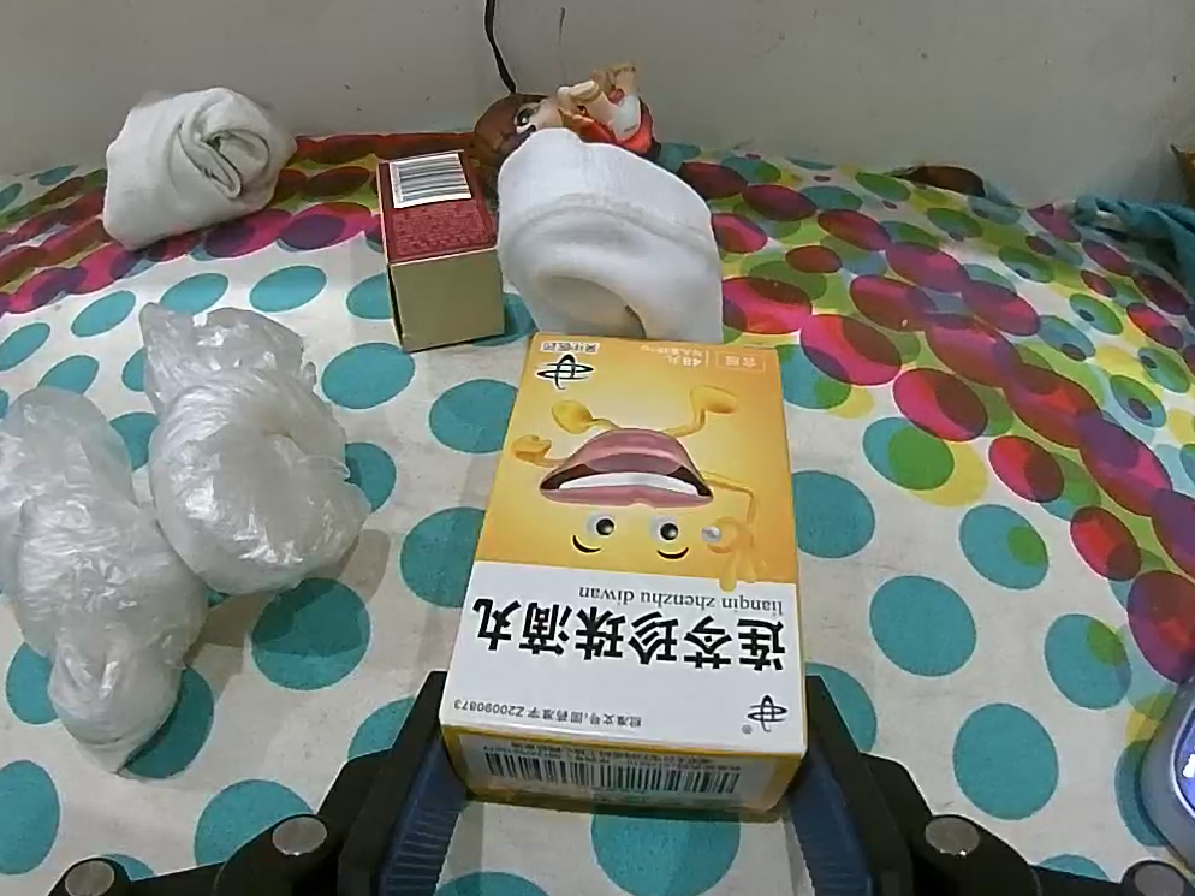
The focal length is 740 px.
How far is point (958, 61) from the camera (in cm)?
24.2
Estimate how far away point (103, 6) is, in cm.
21.5
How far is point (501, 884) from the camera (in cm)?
10.7
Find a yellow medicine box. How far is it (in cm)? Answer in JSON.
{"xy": [628, 530], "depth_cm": 11.6}
